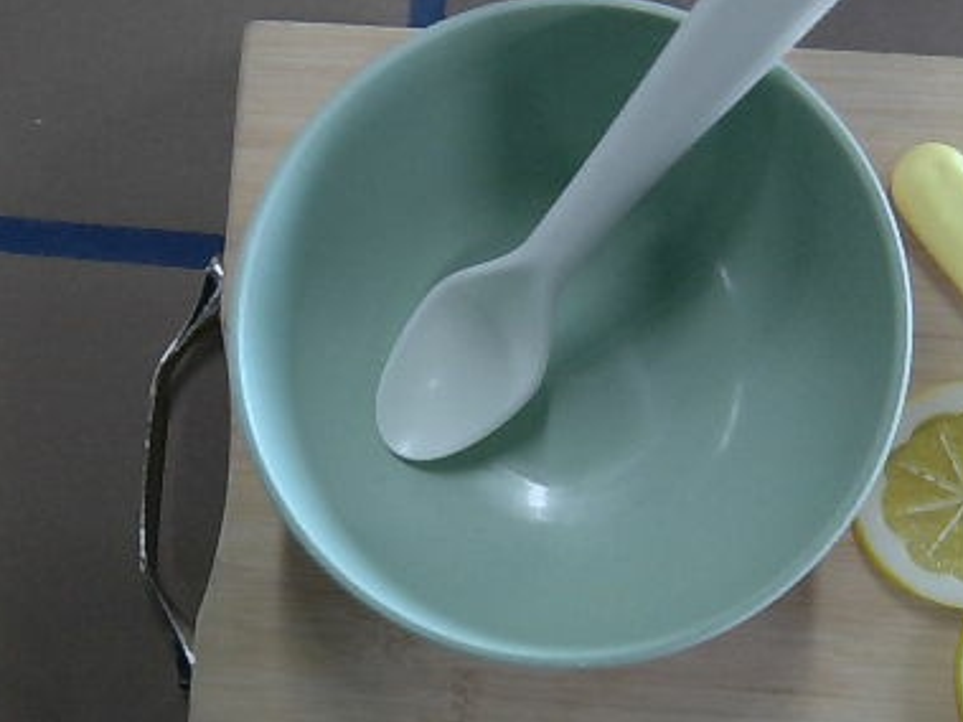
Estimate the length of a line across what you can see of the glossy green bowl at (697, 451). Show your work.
Actual size ~ 13.5 cm
Edge pixels: (274, 176), (864, 491)
Size in the image = sqrt((864 - 274)**2 + (491 - 176)**2) = 669 px
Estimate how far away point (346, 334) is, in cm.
27.3
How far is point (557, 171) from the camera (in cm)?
27.5
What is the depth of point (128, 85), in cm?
32.8
